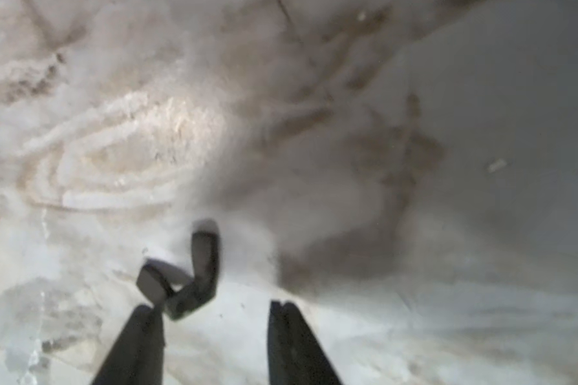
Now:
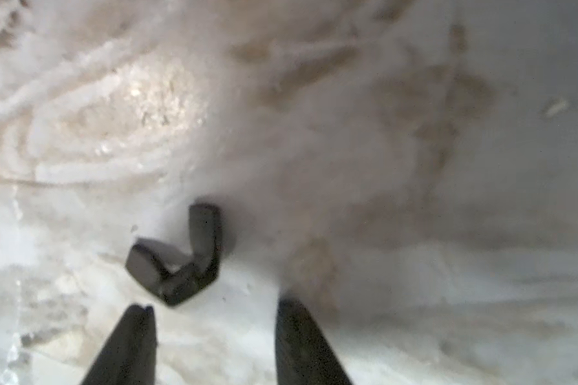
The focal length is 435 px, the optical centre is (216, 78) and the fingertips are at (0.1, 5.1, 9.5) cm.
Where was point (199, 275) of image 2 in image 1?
[199, 294]
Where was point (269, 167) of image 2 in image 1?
[260, 203]
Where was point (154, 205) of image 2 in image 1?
[162, 231]
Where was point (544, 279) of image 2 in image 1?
[494, 310]
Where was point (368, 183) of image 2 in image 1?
[343, 220]
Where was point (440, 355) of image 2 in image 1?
[409, 375]
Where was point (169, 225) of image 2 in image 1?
[175, 249]
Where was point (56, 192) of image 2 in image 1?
[79, 216]
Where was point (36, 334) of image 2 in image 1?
[55, 341]
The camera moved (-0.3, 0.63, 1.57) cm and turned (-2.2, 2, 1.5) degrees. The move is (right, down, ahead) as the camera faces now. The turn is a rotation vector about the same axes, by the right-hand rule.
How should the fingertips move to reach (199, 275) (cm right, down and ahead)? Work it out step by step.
In image 1: (199, 294)
Lens distortion: small
Without the rotation = (199, 294) rotated by (2.2, -2, -1.5) degrees = (190, 274)
Parallax in x = 190 - 199 = -9 px, too small to triangulate
Depth by eye: about 8.9 cm
Right of the camera: about -0.4 cm
Down from the camera: about 3.8 cm
Offset = (right, down, depth) - fingertips = (-0.4, 3.8, 8.9) - (0.1, 5.1, 9.5) = (-0.5, -1.3, -0.6) cm
Would closing now pinch that exact spot? maybe
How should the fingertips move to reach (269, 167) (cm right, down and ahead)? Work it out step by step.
In image 1: (260, 203)
Lens distortion: small
Without the rotation = (260, 203) rotated by (2.2, -2, -1.5) degrees = (247, 184)
Parallax in x = 247 - 269 = -22 px
Pixels from centre = 247 - 216 = 31 px
Depth = (focal length * move right - pixels from centre * move ahead) / parallax = (435 * (-0.3) - 31 * 1.57) / (-22) = (-130.5 - 48.67) / (-22) = -179.17 / (-22) = 8.1 cm
Right of the camera = (x - centre x) * depth / focal length = (269 - 216) * 8.1 / 435 = 1.0 cm
Down from the camera = (y - centre y) * depth / focal length = (167 - 78) * 8.1 / 435 = 1.7 cm
Offset = (right, down, depth) - fingertips = (1.0, 1.7, 8.1) - (0.1, 5.1, 9.5) = (0.9, -3.4, -1.4) cm
Would closing now pinch that exact spot? no
